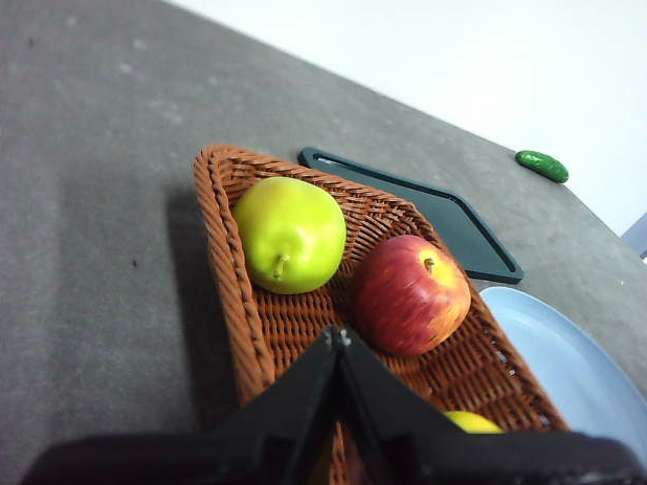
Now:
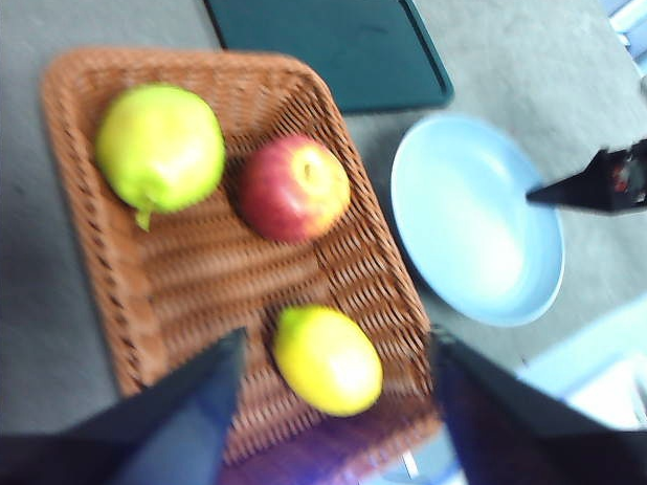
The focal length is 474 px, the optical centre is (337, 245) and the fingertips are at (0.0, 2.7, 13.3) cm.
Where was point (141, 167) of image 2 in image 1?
[281, 226]
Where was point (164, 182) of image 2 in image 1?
[301, 241]
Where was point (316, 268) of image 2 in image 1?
[428, 394]
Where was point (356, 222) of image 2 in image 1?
[474, 338]
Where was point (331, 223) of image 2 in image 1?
[453, 326]
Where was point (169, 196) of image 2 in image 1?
[299, 259]
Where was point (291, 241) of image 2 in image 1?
[402, 351]
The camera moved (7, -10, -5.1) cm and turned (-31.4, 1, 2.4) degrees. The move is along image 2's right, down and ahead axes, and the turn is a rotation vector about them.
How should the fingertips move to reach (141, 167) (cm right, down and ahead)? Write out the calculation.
Match in image 1: (281, 226)
Lens distortion: small
With the camera's turn undone = (281, 226) rotated by (31.4, -1, -2.4) degrees = (253, -68)
Parallax in y = -68 − 167 = -235 px
Pixels from centre = -68 − 245 = -313 px
Depth = (focal length × move down − pixels from centre × move ahead) ÷ parallax = (474 × (-10) − (-313) × (-5.1)) ÷ (-235) = (-4740 − 1596.3) ÷ (-235) = -6336.3 ÷ (-235) = 27.0 cm
Right of the camera = (x − centre x) × depth ÷ focal length = (141 − 337) × 27.0 ÷ 474 = -11.2 cm
Down from the camera = (y − centre y) × depth ÷ focal length = (167 − 245) × 27.0 ÷ 474 = -4.4 cm
Offset = (right, down, depth) − fingertips = (-11.2, -4.4, 27.0) − (0.0, 2.7, 13.3) = (-11.2, -7.1, 13.7) cm
Is that point where the fingertips would close? no
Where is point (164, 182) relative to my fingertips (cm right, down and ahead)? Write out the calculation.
Match in image 1: (301, 241)
Lens distortion: small
With the camera's turn undone = (301, 241) rotated by (31.4, -1, -2.4) degrees = (279, -48)
Parallax in y = -48 − 182 = -230 px
Pixels from centre = -48 − 245 = -293 px
Depth = (focal length × move down − pixels from centre × move ahead) ÷ parallax = (474 × (-10) − (-293) × (-5.1)) ÷ (-230) = (-4740 − 1494.3) ÷ (-230) = -6234.3 ÷ (-230) = 27.1 cm
Right of the camera = (x − centre x) × depth ÷ focal length = (164 − 337) × 27.1 ÷ 474 = -9.9 cm
Down from the camera = (y − centre y) × depth ÷ focal length = (182 − 245) × 27.1 ÷ 474 = -3.6 cm
Offset = (right, down, depth) − fingertips = (-9.9, -3.6, 27.1) − (0.0, 2.7, 13.3) = (-9.9, -6.3, 13.8) cm
Is that point where the fingertips would close? no
